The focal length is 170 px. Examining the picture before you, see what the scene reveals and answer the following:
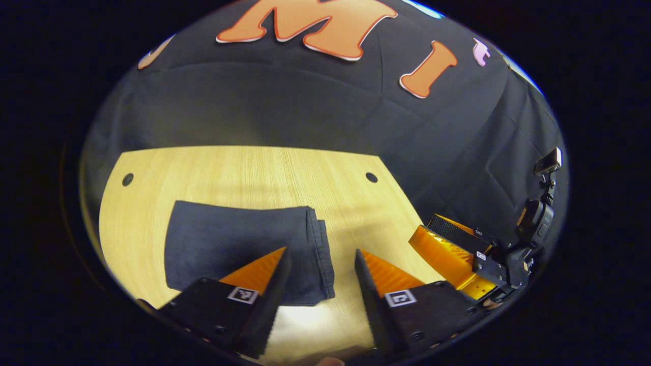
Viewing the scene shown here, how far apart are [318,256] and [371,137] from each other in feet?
1.82

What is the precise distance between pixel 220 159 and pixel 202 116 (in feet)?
0.59

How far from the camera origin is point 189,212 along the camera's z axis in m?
0.29

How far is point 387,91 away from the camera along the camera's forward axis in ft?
1.42

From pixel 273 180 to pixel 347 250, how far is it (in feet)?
1.03

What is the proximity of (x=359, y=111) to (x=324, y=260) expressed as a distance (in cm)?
54.3

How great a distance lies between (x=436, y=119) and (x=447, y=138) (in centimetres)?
13.7

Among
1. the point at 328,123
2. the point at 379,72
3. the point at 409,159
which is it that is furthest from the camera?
the point at 409,159

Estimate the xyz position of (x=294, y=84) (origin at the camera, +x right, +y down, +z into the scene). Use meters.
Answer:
(-0.090, -0.335, 0.373)

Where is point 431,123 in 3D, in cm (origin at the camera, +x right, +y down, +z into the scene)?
(47.2, -32.2, 56.6)

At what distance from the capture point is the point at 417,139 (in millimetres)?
652

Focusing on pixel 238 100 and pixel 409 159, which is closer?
pixel 238 100

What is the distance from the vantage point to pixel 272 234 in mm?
346

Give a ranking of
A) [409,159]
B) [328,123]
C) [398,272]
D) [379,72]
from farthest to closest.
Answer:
[409,159] > [328,123] > [379,72] > [398,272]

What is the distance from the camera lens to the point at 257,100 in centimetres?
39.1

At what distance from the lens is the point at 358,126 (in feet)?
1.88

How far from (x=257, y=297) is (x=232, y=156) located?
1.748 ft

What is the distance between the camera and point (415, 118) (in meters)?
0.56

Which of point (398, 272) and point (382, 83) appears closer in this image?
point (398, 272)

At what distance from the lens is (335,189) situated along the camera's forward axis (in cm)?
54.2

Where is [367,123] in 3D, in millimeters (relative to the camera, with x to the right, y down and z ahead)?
(162, -278, 565)

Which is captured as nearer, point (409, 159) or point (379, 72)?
point (379, 72)

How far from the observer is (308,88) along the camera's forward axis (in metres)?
0.40
